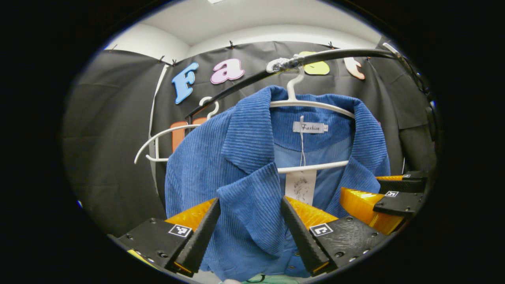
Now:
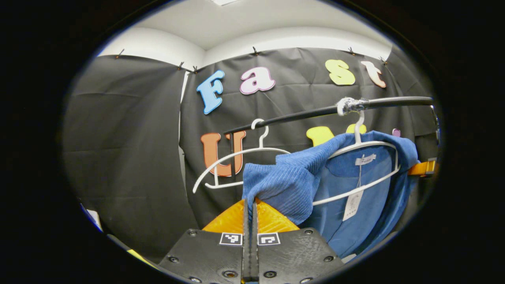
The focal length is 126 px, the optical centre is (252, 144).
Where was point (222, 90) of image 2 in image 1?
[194, 80]
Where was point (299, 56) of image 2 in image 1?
[273, 48]
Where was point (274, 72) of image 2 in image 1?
[246, 63]
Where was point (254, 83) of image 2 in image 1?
[224, 73]
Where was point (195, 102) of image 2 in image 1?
[169, 93]
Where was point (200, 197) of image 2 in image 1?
hidden
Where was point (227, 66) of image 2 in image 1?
[203, 58]
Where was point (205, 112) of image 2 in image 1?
[176, 101]
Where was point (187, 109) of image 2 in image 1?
[161, 99]
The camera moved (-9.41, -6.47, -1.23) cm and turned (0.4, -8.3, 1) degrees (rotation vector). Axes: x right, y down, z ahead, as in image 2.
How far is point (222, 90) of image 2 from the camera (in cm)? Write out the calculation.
In image 1: (194, 80)
Lens distortion: too large to triangulate
Depth by eye ≈ 73.0 cm
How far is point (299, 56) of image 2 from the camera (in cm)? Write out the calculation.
In image 1: (273, 48)
Lens distortion: too large to triangulate
Depth by eye ≈ 58.8 cm
